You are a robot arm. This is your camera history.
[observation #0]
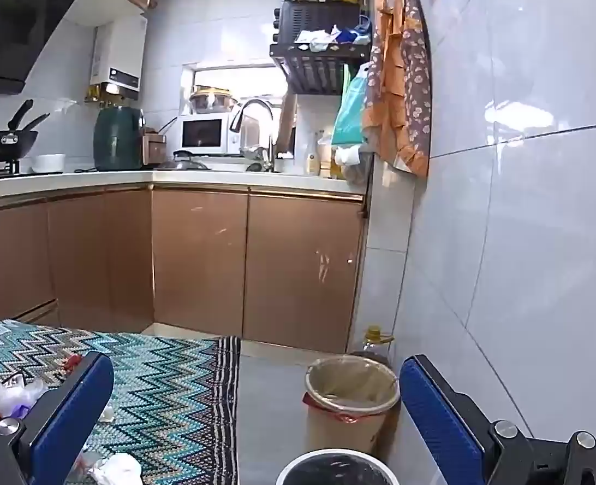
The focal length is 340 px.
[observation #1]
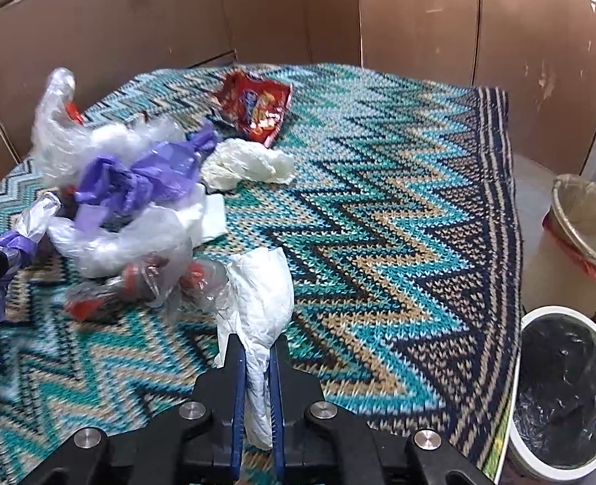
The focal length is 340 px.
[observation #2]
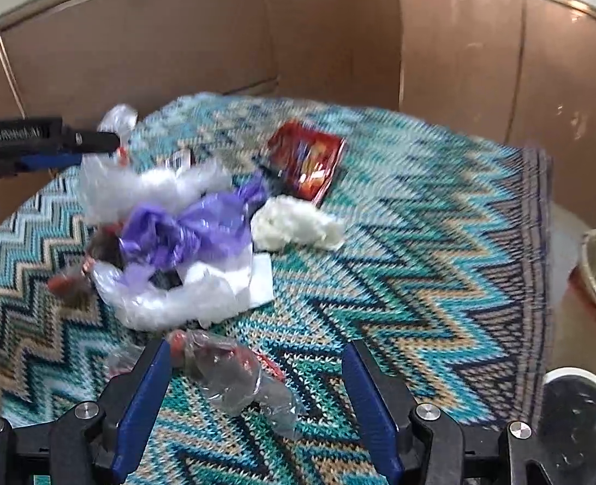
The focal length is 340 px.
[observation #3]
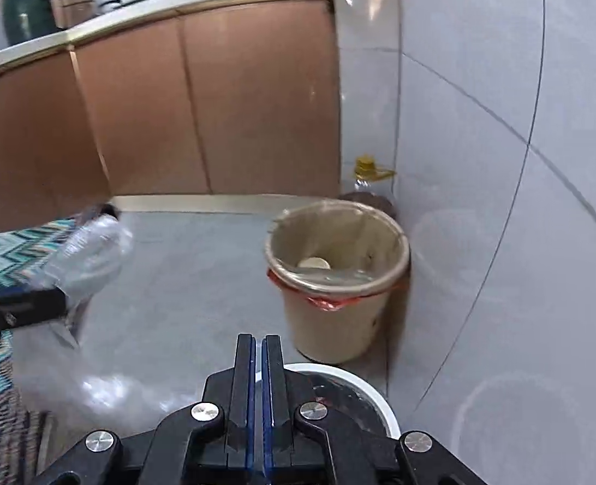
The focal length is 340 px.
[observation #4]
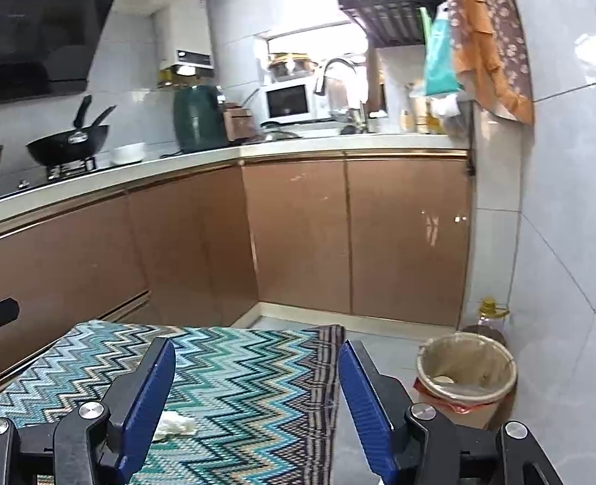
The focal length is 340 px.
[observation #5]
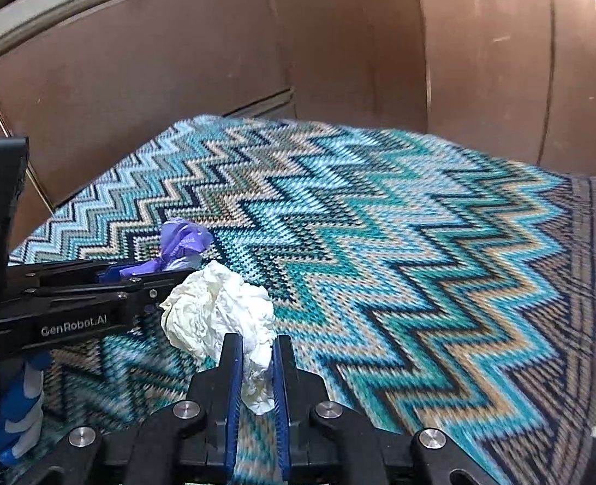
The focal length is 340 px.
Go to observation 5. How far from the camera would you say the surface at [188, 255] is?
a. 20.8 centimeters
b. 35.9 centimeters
a
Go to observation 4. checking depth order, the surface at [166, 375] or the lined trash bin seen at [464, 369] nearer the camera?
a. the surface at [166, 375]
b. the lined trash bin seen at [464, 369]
a
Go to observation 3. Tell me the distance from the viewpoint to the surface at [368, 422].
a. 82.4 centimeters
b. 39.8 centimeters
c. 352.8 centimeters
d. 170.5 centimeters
b
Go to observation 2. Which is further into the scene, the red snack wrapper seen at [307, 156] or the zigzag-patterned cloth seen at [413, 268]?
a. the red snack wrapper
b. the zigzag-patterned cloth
a
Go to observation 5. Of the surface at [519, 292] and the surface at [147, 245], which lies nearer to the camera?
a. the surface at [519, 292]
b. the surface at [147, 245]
a
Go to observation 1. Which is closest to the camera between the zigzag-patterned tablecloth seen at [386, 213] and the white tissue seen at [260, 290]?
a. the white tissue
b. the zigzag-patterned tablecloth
a
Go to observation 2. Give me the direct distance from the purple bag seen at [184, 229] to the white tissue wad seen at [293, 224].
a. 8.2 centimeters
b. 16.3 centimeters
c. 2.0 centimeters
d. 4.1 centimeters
a
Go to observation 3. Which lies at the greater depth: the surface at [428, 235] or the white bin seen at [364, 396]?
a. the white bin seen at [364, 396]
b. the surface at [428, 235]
b
